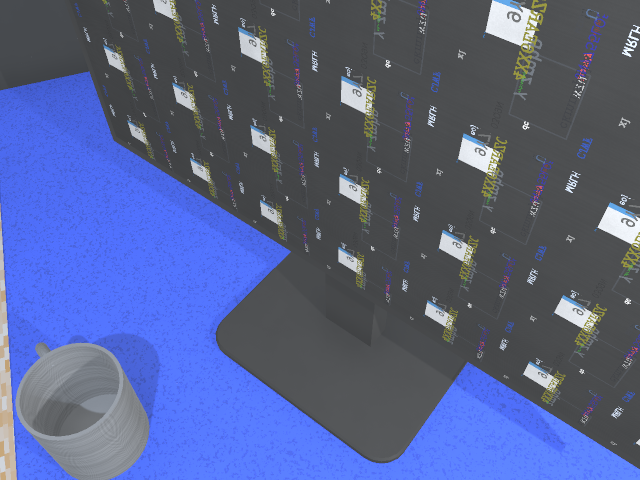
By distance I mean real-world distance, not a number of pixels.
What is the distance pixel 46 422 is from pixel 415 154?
1.308ft

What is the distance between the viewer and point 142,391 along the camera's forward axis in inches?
24.48

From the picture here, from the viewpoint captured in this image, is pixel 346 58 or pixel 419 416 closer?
pixel 346 58

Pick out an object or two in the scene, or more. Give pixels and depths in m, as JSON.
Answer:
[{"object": "mug", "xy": [76, 404], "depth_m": 0.605}]

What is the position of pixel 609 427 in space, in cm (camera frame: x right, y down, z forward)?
(20.3, 13.1, 45.7)

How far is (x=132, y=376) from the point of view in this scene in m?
0.632

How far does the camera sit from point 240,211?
604mm

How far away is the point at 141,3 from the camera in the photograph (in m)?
0.486

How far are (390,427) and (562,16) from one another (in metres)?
0.405

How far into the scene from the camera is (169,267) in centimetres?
71.2

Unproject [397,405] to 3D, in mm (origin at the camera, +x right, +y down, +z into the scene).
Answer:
(71, 152, 599)

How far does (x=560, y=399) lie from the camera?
47.2cm

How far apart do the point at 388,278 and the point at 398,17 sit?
22.8 cm

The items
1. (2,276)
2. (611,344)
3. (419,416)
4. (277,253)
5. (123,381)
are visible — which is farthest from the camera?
(2,276)

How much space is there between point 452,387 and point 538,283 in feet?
0.795

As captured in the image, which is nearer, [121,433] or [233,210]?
[121,433]

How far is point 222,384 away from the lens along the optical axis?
625 millimetres

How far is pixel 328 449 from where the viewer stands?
23.02 inches
